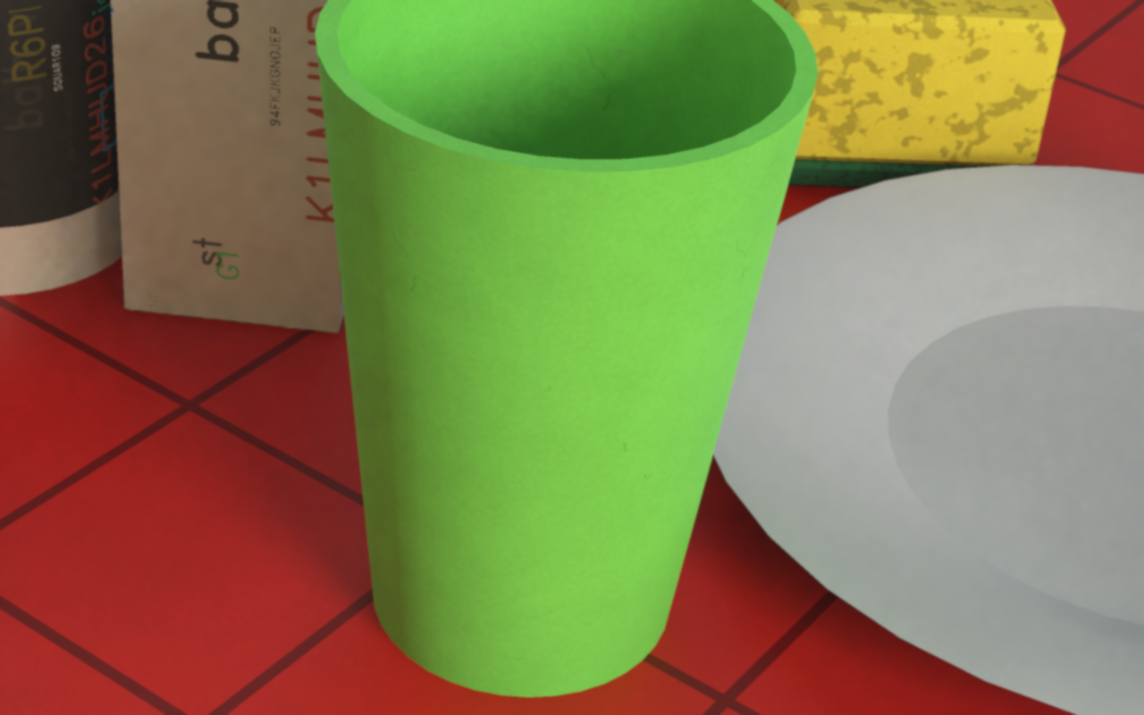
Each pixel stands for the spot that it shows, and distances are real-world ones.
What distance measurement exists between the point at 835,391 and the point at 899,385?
18 millimetres

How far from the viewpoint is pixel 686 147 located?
0.344m

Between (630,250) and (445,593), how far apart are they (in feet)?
0.236

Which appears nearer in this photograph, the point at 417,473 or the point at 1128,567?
the point at 417,473

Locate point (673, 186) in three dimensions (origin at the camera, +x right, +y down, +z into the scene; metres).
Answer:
(0.013, -0.022, 0.288)

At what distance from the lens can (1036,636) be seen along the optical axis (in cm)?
35.3

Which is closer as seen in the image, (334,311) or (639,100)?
(639,100)

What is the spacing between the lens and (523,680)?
34.7 cm

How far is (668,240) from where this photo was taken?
294mm

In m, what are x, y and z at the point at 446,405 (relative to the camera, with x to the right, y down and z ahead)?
(-0.017, 0.007, 0.314)

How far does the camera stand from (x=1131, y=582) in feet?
1.236

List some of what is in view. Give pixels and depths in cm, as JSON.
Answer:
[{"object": "cup", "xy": [547, 305], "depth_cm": 29.7}]

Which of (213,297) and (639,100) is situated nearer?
(639,100)

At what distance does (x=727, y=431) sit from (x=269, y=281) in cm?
9.2

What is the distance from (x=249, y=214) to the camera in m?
0.410

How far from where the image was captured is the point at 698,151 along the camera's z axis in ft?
0.949

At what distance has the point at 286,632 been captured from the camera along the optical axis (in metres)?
0.357

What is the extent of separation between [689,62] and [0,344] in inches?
5.88
